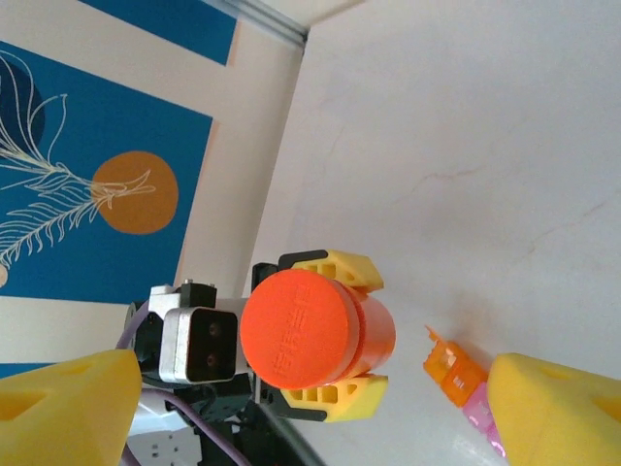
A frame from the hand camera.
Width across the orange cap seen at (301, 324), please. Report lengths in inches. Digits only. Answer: 2.1
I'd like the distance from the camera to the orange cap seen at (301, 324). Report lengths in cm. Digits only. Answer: 16.1
